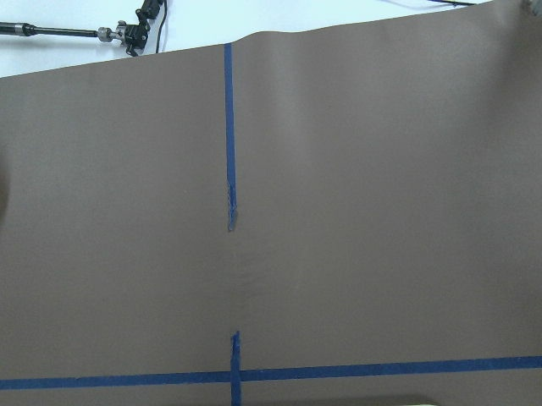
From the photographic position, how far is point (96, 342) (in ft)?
1.35

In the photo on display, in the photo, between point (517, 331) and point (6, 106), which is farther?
point (6, 106)

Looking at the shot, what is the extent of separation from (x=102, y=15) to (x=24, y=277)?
0.49m

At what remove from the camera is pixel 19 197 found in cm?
48.5

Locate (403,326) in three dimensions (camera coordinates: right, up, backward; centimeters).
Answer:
(12.5, -11.4, -37.2)

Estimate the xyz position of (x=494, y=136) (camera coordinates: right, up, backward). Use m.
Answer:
(0.238, 0.073, -0.419)

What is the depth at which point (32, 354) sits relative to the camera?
0.42 meters

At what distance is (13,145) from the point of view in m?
0.51

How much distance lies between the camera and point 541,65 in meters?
0.44

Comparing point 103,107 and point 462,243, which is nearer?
point 462,243

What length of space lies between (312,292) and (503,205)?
21.0 centimetres

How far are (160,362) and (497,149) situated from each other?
1.349ft

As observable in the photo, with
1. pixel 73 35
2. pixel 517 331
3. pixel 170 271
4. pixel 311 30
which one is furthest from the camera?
pixel 73 35

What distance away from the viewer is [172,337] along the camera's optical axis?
15.80 inches

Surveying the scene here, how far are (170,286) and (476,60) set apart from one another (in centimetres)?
42.7

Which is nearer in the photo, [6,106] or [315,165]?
[315,165]

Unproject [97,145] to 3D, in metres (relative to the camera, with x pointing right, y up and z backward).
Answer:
(-0.217, 0.076, -0.493)

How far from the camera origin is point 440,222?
15.66 inches

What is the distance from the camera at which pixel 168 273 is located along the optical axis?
0.42 metres

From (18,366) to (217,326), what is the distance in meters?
0.22

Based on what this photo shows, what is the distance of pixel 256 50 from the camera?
0.50 m

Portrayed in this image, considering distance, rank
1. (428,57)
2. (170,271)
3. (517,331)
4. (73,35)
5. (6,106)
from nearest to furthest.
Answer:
1. (517,331)
2. (170,271)
3. (428,57)
4. (6,106)
5. (73,35)

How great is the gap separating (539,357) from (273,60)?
1.379ft
